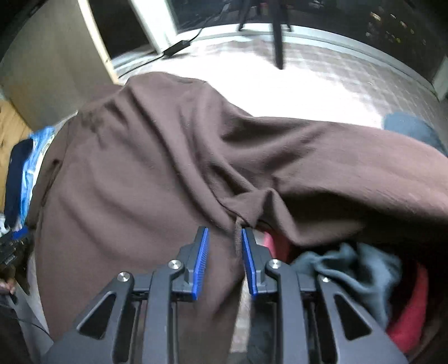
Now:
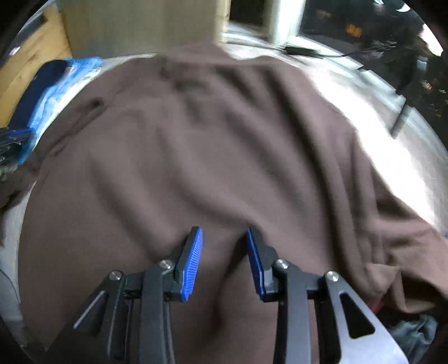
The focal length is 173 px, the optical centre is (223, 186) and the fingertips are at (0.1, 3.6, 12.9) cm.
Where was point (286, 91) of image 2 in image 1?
[139, 102]
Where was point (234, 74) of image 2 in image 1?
[113, 104]
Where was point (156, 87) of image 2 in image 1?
[82, 135]
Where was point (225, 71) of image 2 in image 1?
[109, 105]
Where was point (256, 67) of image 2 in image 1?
[123, 92]
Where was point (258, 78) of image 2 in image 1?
[125, 99]
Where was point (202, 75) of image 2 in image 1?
[99, 115]
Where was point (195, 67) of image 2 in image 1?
[95, 111]
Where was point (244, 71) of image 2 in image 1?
[117, 99]
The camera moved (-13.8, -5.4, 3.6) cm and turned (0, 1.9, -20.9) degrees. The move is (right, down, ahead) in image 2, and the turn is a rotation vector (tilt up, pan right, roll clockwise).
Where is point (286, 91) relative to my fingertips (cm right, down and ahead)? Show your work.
In image 1: (139, 102)
Lens distortion: too large to triangulate
Depth by eye ≈ 14.3 cm
Right of the camera ≈ 6.1 cm
Down from the camera ≈ -9.3 cm
Offset = (right, down, depth) - fingertips = (6.1, -9.3, 14.3) - (0.1, 3.6, 12.9) = (6.0, -12.9, 1.4) cm
If I closed now, would that point be between the fingertips? no
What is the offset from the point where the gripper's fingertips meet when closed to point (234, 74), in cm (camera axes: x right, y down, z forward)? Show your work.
In image 1: (113, 104)
Lens distortion: too large to triangulate
Depth by eye ≈ 16.0 cm
Right of the camera ≈ 1.2 cm
Down from the camera ≈ -12.3 cm
Offset = (right, down, depth) - fingertips = (1.2, -12.3, 16.0) - (0.1, 3.6, 12.9) = (1.1, -15.9, 3.1) cm
If I closed now, would that point be between the fingertips? no
